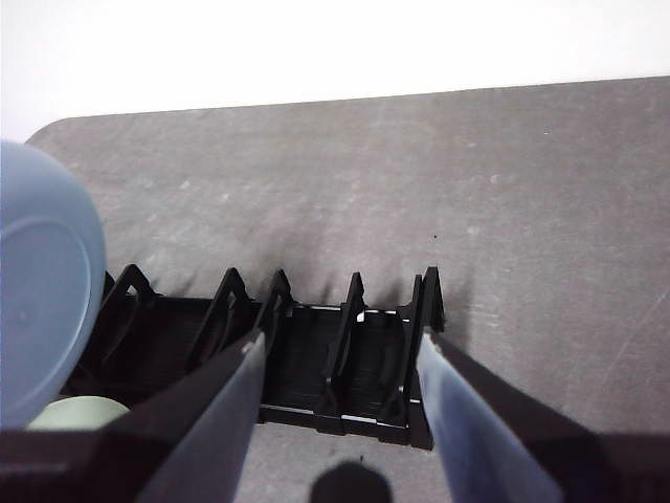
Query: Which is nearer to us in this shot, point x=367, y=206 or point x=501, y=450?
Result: point x=501, y=450
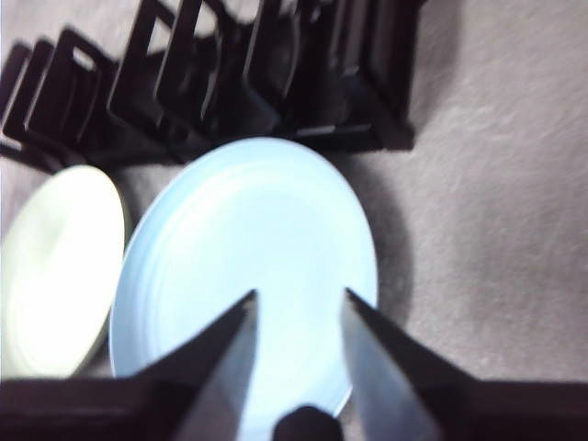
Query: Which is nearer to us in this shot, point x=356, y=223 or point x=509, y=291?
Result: point x=509, y=291
